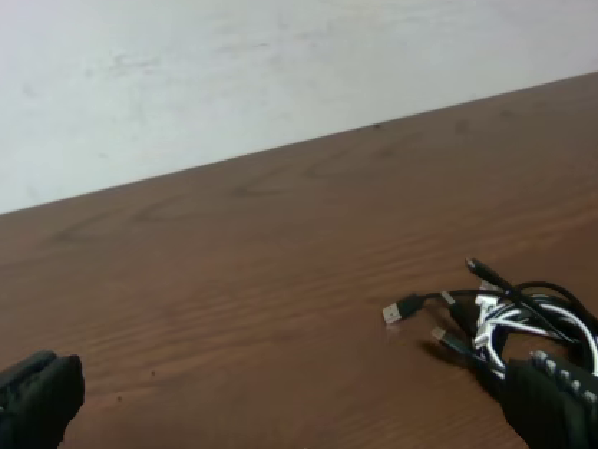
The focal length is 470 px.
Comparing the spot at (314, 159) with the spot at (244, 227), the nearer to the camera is the spot at (244, 227).
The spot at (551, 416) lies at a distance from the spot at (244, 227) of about 41 cm.
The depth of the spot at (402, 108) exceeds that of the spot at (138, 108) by 14 cm.
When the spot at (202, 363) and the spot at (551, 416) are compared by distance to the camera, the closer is the spot at (551, 416).
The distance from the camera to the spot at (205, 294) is 39 cm.
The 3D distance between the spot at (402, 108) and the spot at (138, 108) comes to 38 cm.
